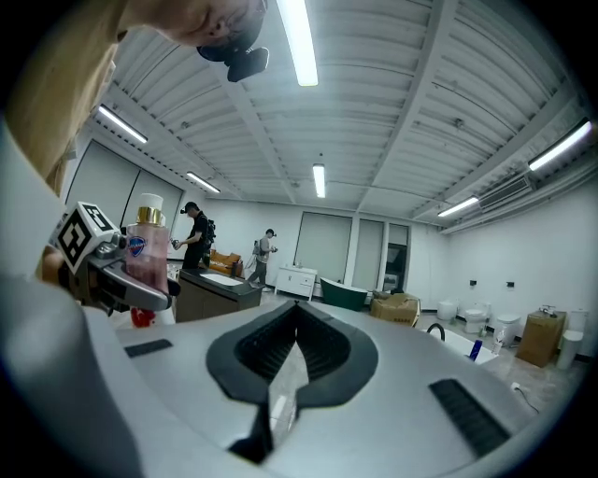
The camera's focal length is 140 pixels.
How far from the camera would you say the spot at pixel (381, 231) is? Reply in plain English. In this image, the depth of the spot at pixel (381, 231) is roughly 390.2 cm.
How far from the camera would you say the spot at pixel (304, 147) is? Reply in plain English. In this image, the depth of the spot at pixel (304, 147) is roughly 215.4 cm.
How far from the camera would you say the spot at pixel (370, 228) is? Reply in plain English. In this image, the depth of the spot at pixel (370, 228) is roughly 397.6 cm.
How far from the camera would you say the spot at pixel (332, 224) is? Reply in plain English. In this image, the depth of the spot at pixel (332, 224) is roughly 421.8 cm.
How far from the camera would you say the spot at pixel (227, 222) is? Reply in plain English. In this image, the depth of the spot at pixel (227, 222) is roughly 480.8 cm.
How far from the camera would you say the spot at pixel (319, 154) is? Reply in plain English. In this image, the depth of the spot at pixel (319, 154) is roughly 224.8 cm.
